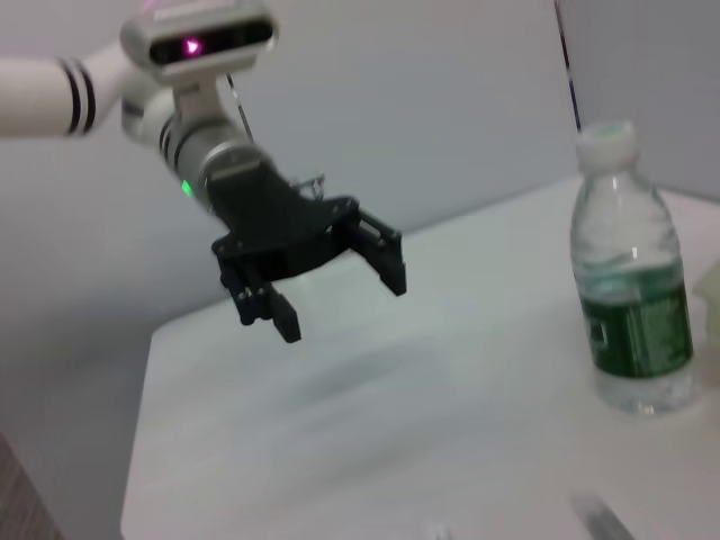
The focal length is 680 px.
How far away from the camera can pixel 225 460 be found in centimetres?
51.0

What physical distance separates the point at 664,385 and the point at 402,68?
0.534 metres

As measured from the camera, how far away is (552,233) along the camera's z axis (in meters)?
0.743

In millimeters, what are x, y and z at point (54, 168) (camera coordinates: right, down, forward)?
(-351, -116, 771)

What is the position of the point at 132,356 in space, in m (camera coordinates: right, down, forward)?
(-0.294, 0.106, 0.857)

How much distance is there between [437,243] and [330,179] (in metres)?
0.156

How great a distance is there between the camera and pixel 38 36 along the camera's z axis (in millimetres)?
735

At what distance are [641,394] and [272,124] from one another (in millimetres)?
545

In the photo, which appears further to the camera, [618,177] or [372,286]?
[372,286]

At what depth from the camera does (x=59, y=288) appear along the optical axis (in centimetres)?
81.3

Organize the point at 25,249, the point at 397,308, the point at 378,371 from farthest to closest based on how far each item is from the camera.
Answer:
the point at 25,249 > the point at 397,308 > the point at 378,371

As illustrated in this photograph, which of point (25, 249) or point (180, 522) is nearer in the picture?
point (180, 522)

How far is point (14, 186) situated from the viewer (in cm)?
76.7

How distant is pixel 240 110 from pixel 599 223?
526 mm

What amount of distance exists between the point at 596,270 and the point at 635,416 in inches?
4.01

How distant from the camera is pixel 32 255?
2.606ft

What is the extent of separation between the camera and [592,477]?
1.267 feet

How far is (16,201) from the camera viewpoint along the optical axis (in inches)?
30.41

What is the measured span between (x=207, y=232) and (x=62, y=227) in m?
0.162

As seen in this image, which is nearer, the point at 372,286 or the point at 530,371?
the point at 530,371

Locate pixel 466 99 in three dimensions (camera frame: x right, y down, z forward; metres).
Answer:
(0.122, -0.213, 0.846)

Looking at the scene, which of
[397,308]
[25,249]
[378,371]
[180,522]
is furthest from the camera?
[25,249]

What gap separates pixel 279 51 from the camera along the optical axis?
0.787 metres
